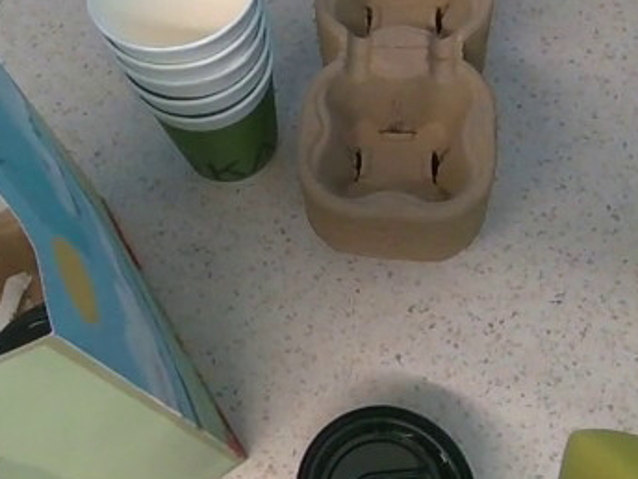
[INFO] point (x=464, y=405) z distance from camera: 0.433 m
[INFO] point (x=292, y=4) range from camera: 0.563 m
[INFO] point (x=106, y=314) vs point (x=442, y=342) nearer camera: Point (x=106, y=314)
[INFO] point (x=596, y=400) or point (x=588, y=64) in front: Point (x=596, y=400)
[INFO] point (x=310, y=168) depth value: 0.393 m
